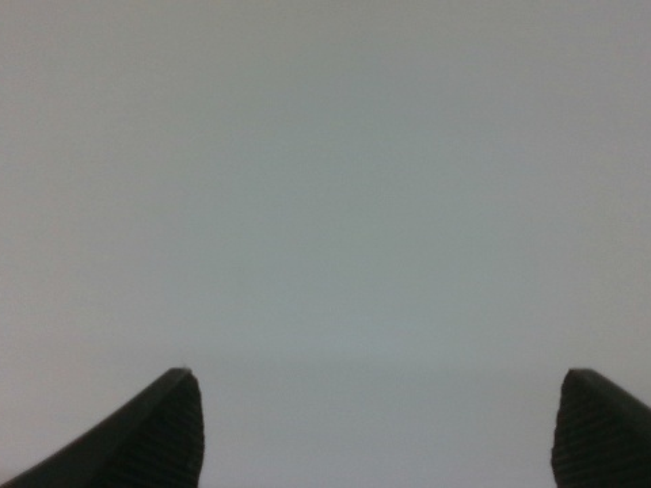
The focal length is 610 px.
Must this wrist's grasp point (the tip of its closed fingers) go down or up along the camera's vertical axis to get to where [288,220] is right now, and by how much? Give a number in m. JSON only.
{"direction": "up", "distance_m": 0.051}

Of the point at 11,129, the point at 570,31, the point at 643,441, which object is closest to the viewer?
the point at 643,441

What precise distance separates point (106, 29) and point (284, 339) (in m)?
0.288

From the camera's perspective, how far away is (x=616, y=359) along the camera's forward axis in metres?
0.501

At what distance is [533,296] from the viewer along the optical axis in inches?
19.65

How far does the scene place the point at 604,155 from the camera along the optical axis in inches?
18.96

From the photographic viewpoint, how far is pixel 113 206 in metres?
0.515

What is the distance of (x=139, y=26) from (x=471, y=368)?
38.6 centimetres

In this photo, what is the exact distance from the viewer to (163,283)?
51.9 centimetres

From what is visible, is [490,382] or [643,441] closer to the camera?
[643,441]

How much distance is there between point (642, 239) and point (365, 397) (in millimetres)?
260

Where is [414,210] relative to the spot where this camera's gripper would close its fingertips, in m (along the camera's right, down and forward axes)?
(0.061, -0.058, 0.379)

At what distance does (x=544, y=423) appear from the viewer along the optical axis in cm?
50.7

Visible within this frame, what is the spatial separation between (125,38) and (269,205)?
17.4cm

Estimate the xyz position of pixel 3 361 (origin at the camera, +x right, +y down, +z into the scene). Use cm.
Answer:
(-27.3, 10.0, 53.7)

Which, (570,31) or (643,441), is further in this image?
(570,31)

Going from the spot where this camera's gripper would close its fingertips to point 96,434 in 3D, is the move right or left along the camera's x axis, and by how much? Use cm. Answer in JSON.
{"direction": "left", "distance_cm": 4.4}

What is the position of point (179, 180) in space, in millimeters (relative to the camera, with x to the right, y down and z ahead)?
(-119, -52, 508)

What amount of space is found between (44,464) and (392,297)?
43.7 cm

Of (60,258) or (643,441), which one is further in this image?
(60,258)

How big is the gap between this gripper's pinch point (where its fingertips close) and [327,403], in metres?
0.413

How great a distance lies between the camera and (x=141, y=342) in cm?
52.5

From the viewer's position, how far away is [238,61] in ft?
1.617

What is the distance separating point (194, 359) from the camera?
0.523 m

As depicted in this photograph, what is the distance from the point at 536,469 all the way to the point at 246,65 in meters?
0.408

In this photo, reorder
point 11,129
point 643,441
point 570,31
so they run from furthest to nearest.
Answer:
point 11,129 → point 570,31 → point 643,441

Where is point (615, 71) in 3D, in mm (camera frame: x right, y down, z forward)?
(227, -136, 475)
